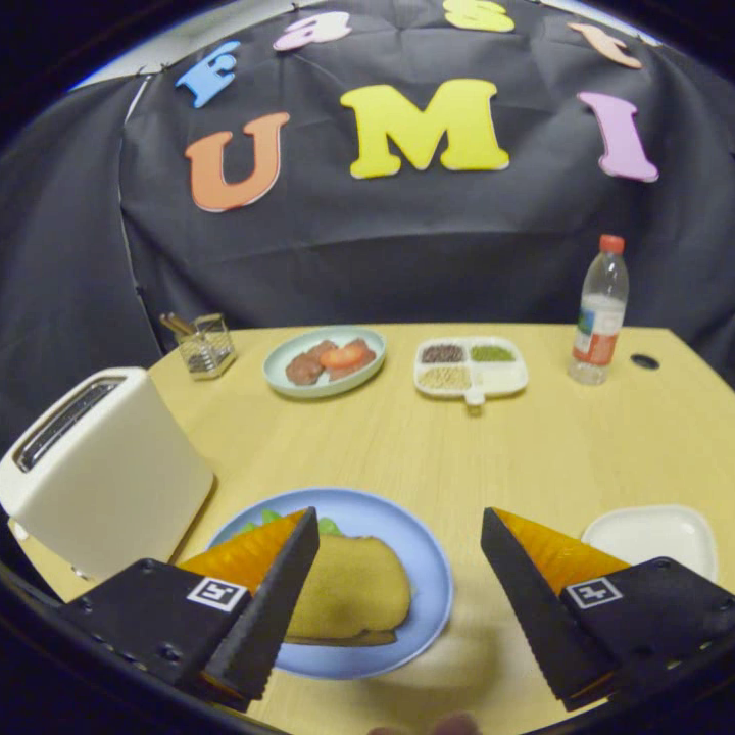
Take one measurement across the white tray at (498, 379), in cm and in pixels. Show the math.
Actual span ≈ 16.3 cm
Edges: (413, 371), (527, 371)
Span in pixels = 527 - 413 = 114 px
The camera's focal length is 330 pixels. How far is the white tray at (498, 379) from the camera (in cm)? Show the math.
Distance = focal length · actual span / span in pixels = 330 · 16.3 / 114 = 47.2 cm
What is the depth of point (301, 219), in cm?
64.9
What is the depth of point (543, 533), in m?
0.109
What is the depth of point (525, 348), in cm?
53.9
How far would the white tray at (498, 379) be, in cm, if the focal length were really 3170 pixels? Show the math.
Distance = focal length · actual span / span in pixels = 3170 · 16.3 / 114 = 453.3 cm
